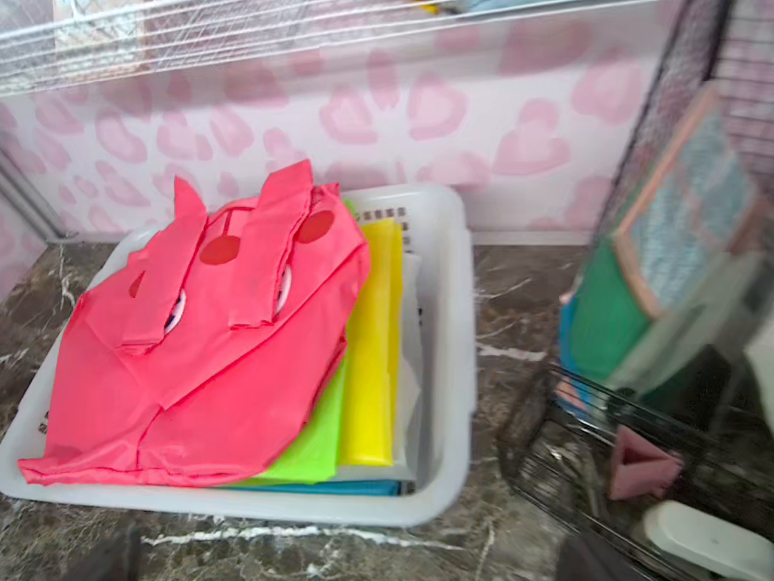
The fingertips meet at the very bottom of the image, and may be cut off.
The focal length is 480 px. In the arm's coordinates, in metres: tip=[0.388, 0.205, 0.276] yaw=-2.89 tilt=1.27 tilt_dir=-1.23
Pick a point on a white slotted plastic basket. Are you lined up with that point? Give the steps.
White slotted plastic basket: pixel (425, 207)
Going straight down, the gripper lands: below the picture
Offset right in the picture: about 0.030 m
Offset up in the picture: about 0.311 m
Picture right, in the arm's axes = (cos(yaw), sin(yaw)) = (cos(-2.89), sin(-2.89)) = (-0.969, -0.249)
Picture up, in the arm's axes = (-sin(yaw), cos(yaw)) = (0.249, -0.969)
Move = offset right * picture right + offset up * picture up = 0.030 * (-0.969, -0.249) + 0.311 * (0.249, -0.969) = (0.048, -0.309) m
Target = tip + move = (0.388, 0.205) + (0.048, -0.309) = (0.436, -0.104) m
Length of the move = sqrt(0.048^2 + (-0.309)^2) = 0.313 m
Lined up (within 0.02 m)? 0.313 >= 0.02, so no
